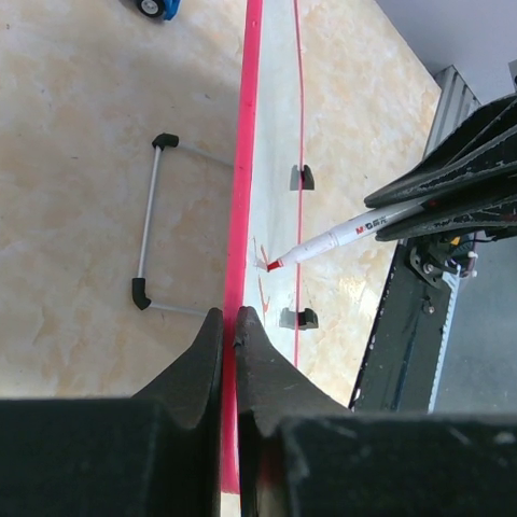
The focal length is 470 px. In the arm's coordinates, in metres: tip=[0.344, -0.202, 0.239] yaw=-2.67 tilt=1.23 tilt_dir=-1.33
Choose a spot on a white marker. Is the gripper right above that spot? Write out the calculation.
White marker: pixel (363, 225)
Where the gripper would land: (61, 360)
Offset right in the picture ≈ 0.080 m
Offset up in the picture ≈ 0.053 m
Picture right, in the arm's axes = (cos(yaw), sin(yaw)) = (cos(-2.67), sin(-2.67)) = (-0.891, -0.454)
Picture up, in the arm's axes = (-sin(yaw), cos(yaw)) = (0.454, -0.891)
Move = offset right * picture right + offset up * picture up = 0.080 * (-0.891, -0.454) + 0.053 * (0.454, -0.891) = (-0.047, -0.084) m
Goal = tip + move = (0.344, -0.202) + (-0.047, -0.084) = (0.297, -0.286) m
Distance to move = sqrt((-0.047)^2 + (-0.084)^2) = 0.096 m
Lined up (within 0.02 m)? 0.096 >= 0.02, so no
